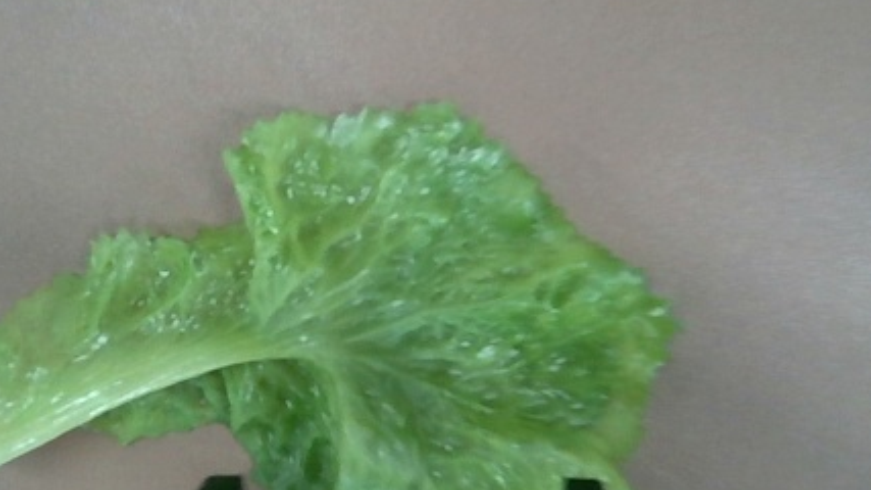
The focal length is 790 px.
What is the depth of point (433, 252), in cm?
19.0
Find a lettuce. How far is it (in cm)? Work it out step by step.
Location: (404, 350)
Endpoints: (86, 261), (625, 461)
Size in the image = sqrt((625 - 86)^2 + (461 - 261)^2) = 575 px
Real size: about 14.4 cm
Depth = focal length * real size / size in the image = 790 * 14.4 / 575 = 19.8 cm
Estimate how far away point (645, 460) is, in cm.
21.1
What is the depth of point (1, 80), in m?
0.189
